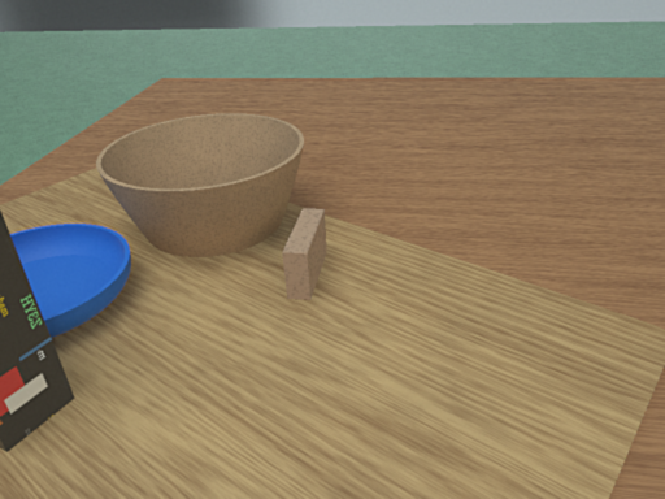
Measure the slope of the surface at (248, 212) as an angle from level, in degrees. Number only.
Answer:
71
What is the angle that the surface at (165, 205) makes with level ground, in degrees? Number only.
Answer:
74
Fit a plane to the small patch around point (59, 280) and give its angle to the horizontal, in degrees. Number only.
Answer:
0
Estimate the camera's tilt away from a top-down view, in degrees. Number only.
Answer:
58
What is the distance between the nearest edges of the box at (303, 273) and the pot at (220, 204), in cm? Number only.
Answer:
2.6
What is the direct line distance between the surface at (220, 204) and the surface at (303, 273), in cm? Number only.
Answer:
8.3
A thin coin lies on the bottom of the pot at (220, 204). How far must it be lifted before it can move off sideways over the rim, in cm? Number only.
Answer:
6.5
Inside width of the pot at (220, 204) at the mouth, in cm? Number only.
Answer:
16.0
